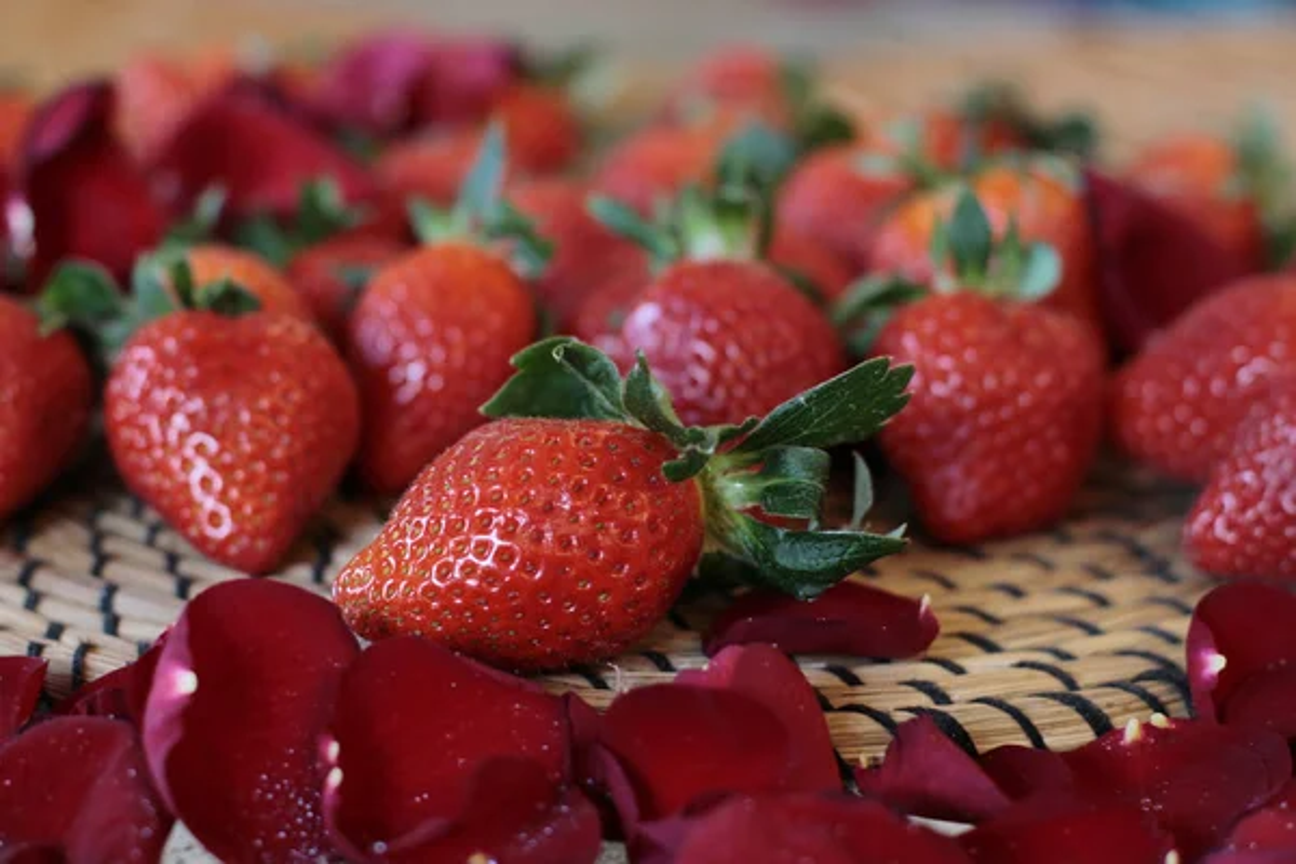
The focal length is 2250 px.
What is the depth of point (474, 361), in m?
0.259
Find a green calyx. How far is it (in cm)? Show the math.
Location: (733, 454)
Opposite edges: (513, 359), (901, 536)
Size in pixels = sqrt((901 - 513)^2 + (536 - 359)^2) = 426 px
Real size ≈ 4.2 cm
Distance = focal length * real size / size in pixels = 2250 * 4.2 / 426 = 22.2 cm
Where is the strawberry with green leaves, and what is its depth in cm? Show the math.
Location: (605, 510)
Opposite edges: (333, 588), (903, 402)
Size in pixels = sqrt((903 - 333)^2 + (588 - 402)^2) = 600 px
Real size ≈ 5.8 cm
Distance = focal length * real size / size in pixels = 2250 * 5.8 / 600 = 21.8 cm
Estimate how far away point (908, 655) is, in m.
0.228
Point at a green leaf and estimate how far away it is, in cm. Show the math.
Location: (804, 556)
Opposite edges: (722, 547), (901, 549)
Size in pixels = sqrt((901 - 722)^2 + (549 - 547)^2) = 179 px
Real size ≈ 1.8 cm
Distance = focal length * real size / size in pixels = 2250 * 1.8 / 179 = 22.6 cm
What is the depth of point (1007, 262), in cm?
26.4
